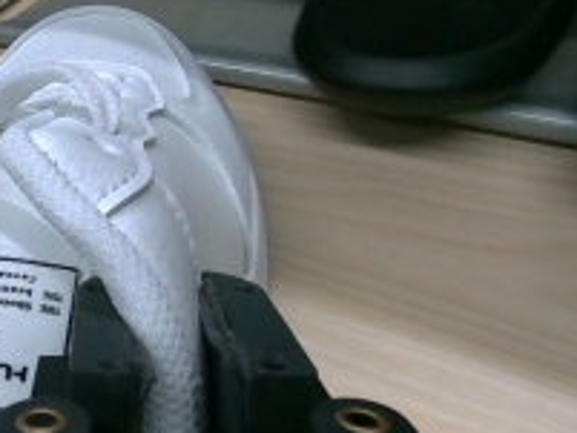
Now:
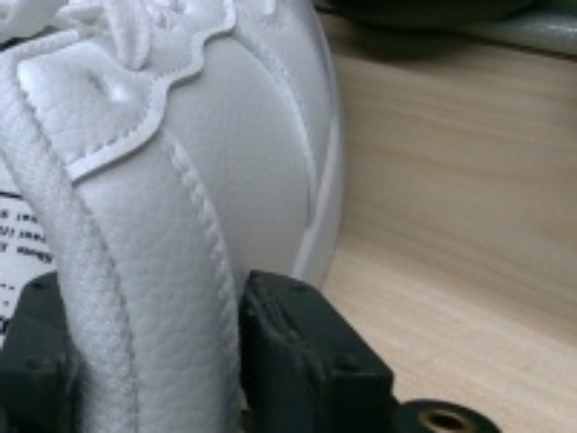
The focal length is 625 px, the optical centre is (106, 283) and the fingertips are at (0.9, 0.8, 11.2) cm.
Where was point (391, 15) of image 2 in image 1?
[386, 105]
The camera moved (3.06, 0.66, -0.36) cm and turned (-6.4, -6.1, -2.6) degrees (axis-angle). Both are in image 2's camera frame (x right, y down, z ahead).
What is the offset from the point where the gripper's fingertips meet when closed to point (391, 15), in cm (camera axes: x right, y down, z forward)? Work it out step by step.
In image 1: (386, 105)
Lens distortion: small
Without the rotation = (386, 105) rotated by (6.4, 6.1, 2.6) degrees = (494, 30)
Shift in x = 494 - 391 = 103 px
Pixels from centre = 494 - 106 = 388 px
Depth = (focal length · move right - pixels from centre · move ahead) / shift = (625 · 3.06 - 388 · (-0.36)) / 103 = (1912.5 - (-139.68)) / 103 = 2052.18 / 103 = 19.9 cm
Right of the camera = (x - centre x) · depth / focal length = (391 - 106) · 19.9 / 625 = 9.1 cm
Down from the camera = (y - centre y) · depth / focal length = (15 - 283) · 19.9 / 625 = -8.5 cm
From the fingertips = (right, down, depth) - fingertips = (9.1, -8.5, 19.9) - (0.9, 0.8, 11.2) = (8.2, -9.3, 8.7) cm
Between the fingers? no
